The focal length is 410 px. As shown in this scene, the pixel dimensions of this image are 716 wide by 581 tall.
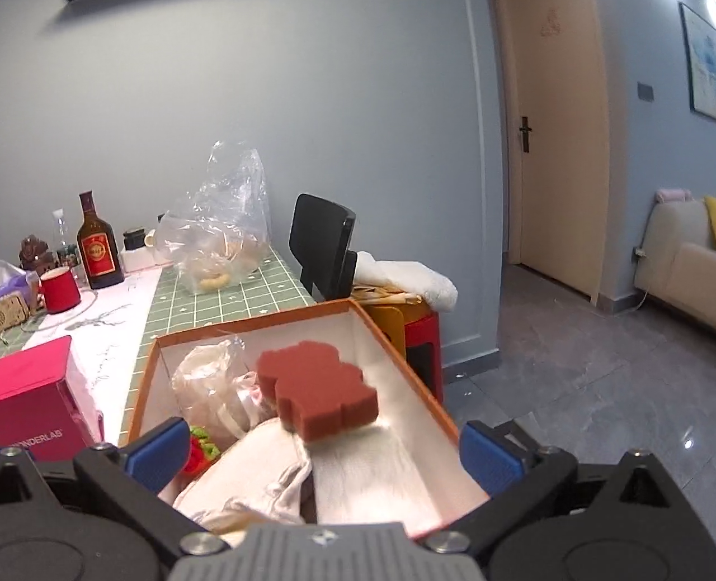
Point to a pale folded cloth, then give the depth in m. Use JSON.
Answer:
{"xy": [249, 475], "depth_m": 0.286}

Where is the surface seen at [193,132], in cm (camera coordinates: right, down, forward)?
(-45.1, -45.1, 105.5)

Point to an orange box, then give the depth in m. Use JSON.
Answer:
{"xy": [389, 349], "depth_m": 0.349}

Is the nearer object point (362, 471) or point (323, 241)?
point (362, 471)

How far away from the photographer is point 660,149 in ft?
6.321

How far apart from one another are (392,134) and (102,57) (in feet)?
3.014

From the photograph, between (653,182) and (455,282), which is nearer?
(455,282)

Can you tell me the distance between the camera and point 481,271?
63.09 inches

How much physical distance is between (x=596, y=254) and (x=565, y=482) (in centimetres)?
254.6

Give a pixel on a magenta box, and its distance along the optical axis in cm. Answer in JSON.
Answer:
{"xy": [34, 399], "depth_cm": 30.8}

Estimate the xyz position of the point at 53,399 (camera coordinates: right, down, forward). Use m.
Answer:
(-0.295, 0.102, 0.319)

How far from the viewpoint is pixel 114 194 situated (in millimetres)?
1021

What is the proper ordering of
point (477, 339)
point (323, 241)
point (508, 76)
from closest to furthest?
point (323, 241), point (477, 339), point (508, 76)

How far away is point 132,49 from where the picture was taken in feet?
2.975

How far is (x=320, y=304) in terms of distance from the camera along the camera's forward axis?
0.438 metres

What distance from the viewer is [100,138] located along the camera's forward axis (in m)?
0.955

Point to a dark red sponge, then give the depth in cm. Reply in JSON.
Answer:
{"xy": [316, 390], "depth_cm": 31.9}

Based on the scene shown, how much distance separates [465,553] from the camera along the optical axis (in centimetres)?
5.3

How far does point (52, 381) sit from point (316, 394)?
26.1 centimetres

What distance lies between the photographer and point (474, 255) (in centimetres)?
156.0

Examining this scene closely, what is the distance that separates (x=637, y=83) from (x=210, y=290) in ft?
7.823
